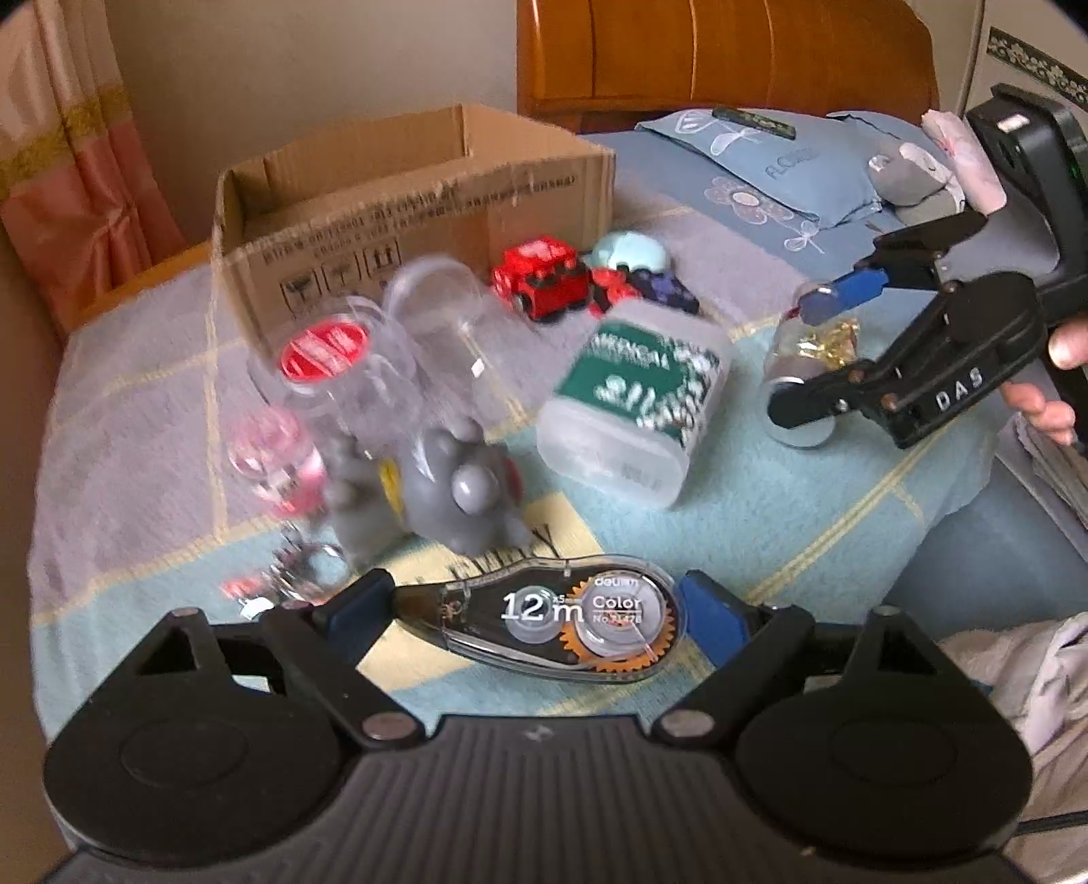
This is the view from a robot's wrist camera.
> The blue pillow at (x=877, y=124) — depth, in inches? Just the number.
34.9
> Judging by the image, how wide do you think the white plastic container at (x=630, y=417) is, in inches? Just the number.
2.3
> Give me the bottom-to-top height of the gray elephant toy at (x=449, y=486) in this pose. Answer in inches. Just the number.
1.6
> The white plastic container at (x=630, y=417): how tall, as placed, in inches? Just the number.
1.7
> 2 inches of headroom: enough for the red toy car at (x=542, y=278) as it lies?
yes
